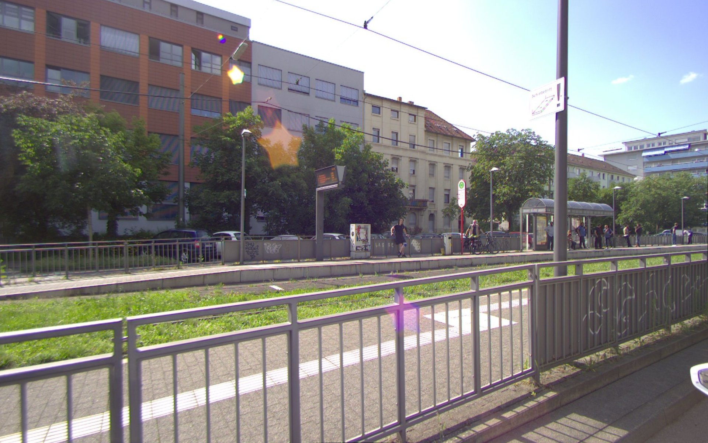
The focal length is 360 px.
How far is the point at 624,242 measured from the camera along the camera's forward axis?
2927 centimetres

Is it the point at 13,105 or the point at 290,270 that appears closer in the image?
the point at 290,270

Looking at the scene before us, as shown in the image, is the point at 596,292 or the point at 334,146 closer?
the point at 596,292

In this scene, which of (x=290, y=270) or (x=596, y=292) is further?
(x=290, y=270)

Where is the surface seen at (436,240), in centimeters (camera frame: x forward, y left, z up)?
(1833, -405, -79)

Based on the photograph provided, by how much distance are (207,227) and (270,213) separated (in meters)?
8.24

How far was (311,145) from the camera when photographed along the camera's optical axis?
29628 mm

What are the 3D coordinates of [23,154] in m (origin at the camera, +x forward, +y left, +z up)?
(15.20, 13.94, 2.82)

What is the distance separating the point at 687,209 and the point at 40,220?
87581mm

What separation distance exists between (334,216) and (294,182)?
4.38 m

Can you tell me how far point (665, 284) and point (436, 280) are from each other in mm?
6079

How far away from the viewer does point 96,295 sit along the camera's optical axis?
819 centimetres

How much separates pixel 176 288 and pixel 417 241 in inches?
454

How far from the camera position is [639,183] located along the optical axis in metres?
60.9

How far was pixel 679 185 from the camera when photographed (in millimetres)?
64819

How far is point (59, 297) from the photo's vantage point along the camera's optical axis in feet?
25.2

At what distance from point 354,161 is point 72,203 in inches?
699

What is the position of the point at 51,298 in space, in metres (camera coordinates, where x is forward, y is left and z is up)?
(7.46, 6.26, -1.46)

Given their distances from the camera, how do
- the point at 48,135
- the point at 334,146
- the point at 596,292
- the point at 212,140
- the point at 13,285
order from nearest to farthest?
the point at 596,292, the point at 13,285, the point at 48,135, the point at 212,140, the point at 334,146

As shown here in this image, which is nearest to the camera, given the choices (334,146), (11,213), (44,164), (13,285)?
(13,285)

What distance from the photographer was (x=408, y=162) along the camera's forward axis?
50.8 meters

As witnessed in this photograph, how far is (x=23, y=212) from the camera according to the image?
19.5 m

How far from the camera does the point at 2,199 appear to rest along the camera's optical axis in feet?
58.9
